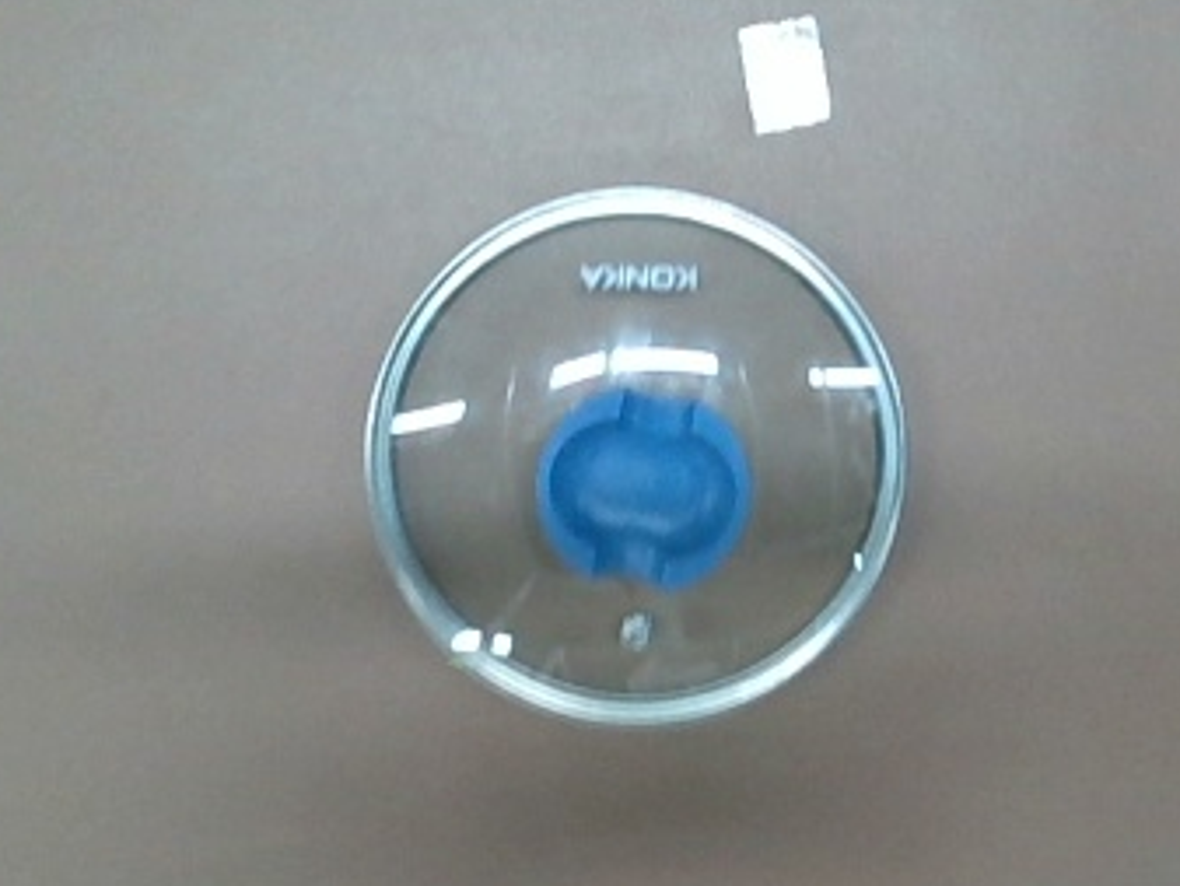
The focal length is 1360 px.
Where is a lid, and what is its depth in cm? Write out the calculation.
Position in the image: (635, 509)
Opposite edges: (635, 190), (635, 723)
Span in pixels = 723 - 190 = 533 px
Physical span ≈ 17.1 cm
Distance = focal length · physical span / span in pixels = 1360 · 17.1 / 533 = 43.6 cm
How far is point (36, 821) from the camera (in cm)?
45.6
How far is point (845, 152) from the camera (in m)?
0.422
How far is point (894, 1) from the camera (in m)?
0.413
